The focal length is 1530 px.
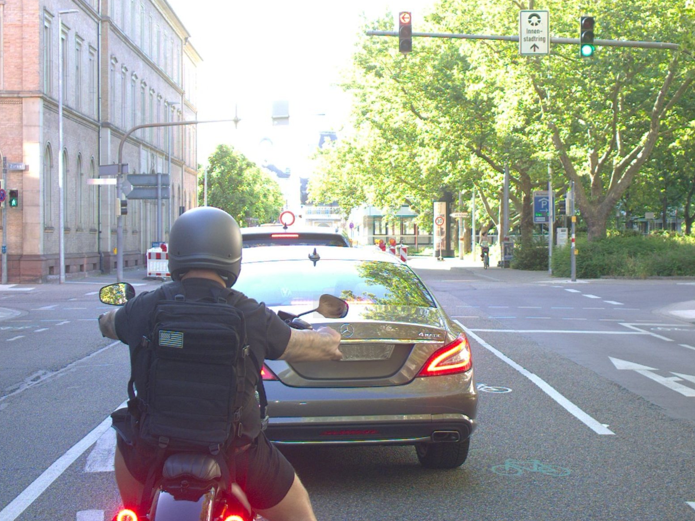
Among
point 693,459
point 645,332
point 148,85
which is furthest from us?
point 148,85

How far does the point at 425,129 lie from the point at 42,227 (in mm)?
30943

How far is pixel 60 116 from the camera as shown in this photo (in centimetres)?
4954

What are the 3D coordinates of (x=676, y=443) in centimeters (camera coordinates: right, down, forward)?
(247, 136, 1148)

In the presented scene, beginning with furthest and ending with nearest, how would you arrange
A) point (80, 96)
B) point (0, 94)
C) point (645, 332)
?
point (80, 96), point (0, 94), point (645, 332)

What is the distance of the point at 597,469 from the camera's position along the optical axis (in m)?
10.0

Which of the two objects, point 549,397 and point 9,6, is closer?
point 549,397

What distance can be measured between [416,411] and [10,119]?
136 feet

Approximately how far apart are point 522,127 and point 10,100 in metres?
20.5

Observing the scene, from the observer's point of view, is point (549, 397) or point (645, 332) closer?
point (549, 397)

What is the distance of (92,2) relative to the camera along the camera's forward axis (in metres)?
55.3

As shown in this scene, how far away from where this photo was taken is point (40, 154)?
158ft

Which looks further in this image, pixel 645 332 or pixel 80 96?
pixel 80 96

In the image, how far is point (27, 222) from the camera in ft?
159

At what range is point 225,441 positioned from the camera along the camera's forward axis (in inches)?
189

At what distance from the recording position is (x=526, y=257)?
73.6 m

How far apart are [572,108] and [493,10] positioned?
24.3 ft

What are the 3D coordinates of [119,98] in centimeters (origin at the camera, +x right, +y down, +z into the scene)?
(-907, -641, 6066)

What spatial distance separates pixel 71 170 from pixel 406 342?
144 ft

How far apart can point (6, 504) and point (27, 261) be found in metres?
40.3

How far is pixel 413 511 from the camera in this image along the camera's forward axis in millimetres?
8530

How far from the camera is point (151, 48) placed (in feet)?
228

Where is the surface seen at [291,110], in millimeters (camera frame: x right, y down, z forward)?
(-1908, -5063, 51950)
